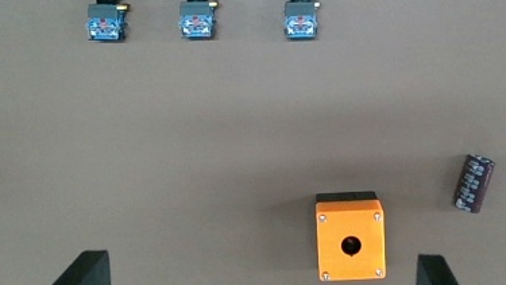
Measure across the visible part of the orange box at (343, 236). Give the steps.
Actual span ≈ 7.1 cm
Opposite edges: (318, 237), (384, 235)
Span in pixels = √((384 − 318)² + (237 − 235)²) = 66 px
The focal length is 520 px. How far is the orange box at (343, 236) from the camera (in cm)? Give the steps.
Distance = focal length × actual span / span in pixels = 520 × 7.1 / 66 = 55.9 cm
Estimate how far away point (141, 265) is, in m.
0.635
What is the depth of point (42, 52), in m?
0.606
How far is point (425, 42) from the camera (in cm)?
59.8
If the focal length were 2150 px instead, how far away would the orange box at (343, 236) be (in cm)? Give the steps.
Distance = focal length × actual span / span in pixels = 2150 × 7.1 / 66 = 231.3 cm
